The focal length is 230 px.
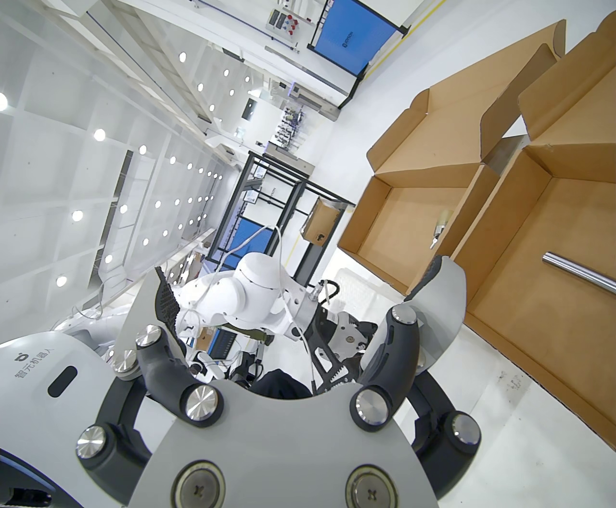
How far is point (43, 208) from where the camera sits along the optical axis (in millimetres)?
2942

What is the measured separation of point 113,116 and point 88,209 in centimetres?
154.1

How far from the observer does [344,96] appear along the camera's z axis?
12.812 feet

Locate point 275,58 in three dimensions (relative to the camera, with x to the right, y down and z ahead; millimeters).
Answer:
(-293, -2981, 3580)

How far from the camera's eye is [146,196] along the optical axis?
15.190 feet

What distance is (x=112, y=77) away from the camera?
10.566 ft

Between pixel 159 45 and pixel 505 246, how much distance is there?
204.68 inches

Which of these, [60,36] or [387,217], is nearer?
[387,217]

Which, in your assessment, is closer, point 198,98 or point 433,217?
point 433,217

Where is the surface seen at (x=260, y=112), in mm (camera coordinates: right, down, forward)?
(-799, -3085, 5307)

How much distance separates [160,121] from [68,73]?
173.2 centimetres

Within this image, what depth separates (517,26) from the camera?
105.7 cm

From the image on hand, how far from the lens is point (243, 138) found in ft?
18.105

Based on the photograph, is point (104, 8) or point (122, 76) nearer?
point (104, 8)

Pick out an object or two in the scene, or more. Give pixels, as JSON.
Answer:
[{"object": "rod", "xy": [578, 273]}]

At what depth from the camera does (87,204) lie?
3570mm

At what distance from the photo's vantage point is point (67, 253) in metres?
3.528

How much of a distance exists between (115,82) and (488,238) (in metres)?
4.856
